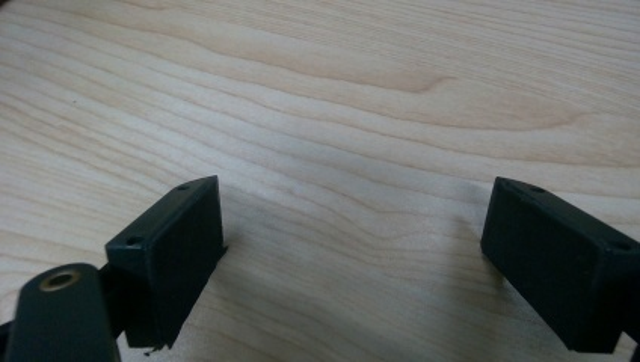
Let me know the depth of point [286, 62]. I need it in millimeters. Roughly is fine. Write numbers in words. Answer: One hundred thirty-seven millimetres
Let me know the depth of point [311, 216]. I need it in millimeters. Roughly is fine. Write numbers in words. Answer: One hundred five millimetres
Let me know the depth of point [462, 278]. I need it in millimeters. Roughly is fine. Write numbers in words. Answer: Ninety-five millimetres
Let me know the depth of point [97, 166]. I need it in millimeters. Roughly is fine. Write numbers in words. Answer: One hundred fourteen millimetres
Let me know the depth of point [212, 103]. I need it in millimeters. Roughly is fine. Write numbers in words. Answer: One hundred twenty-seven millimetres
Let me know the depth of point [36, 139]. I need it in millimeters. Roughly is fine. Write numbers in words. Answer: One hundred twenty millimetres
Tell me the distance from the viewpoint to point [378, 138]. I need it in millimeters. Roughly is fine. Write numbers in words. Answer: One hundred eighteen millimetres
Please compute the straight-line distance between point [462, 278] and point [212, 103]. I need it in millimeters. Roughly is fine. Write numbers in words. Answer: One hundred seven millimetres
